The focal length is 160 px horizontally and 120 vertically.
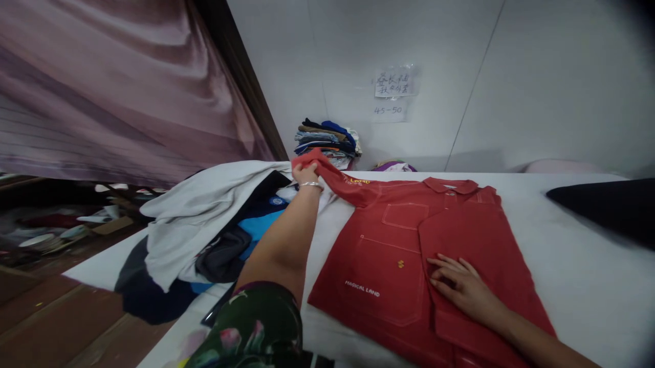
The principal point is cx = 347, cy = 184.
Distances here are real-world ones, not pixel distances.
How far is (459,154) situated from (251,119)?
207.4cm

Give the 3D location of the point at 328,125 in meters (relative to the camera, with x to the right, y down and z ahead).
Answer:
(-0.152, -0.625, 1.273)

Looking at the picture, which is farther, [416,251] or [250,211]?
[250,211]

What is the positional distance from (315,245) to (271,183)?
0.335 m

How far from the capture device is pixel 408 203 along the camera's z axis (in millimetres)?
598

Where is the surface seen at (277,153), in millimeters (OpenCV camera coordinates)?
(-899, -523, 2044)

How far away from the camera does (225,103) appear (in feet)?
4.059

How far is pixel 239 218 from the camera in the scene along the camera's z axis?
46.9 cm

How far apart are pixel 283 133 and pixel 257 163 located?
0.941 meters

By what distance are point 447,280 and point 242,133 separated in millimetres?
2010

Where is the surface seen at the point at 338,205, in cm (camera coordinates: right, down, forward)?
(-3.7, 11.4, 64.1)

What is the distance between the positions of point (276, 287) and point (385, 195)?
0.526 m

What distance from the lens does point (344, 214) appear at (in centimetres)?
58.9

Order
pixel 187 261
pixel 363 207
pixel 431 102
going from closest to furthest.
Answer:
pixel 187 261, pixel 363 207, pixel 431 102

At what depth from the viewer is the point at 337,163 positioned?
3.853ft

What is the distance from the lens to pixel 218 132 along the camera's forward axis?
1.198 m

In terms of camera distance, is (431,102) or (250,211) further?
(431,102)

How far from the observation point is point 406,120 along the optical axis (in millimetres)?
1260

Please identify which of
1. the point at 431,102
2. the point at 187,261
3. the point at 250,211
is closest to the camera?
the point at 187,261

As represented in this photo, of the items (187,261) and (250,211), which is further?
(250,211)

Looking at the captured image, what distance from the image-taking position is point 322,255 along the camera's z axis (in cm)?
43.3

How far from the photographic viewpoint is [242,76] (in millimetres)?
1497

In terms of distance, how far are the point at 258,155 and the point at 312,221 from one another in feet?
5.946
